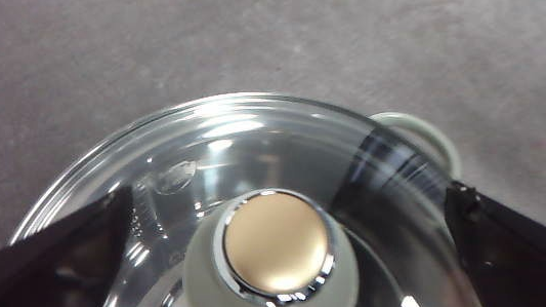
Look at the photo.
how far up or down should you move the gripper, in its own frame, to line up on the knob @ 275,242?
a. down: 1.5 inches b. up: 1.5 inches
a
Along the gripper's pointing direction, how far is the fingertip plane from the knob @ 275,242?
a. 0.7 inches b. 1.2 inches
b
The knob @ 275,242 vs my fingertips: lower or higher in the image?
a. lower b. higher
a
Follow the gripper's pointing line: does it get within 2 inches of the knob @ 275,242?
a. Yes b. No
a
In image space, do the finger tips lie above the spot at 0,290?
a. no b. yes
b
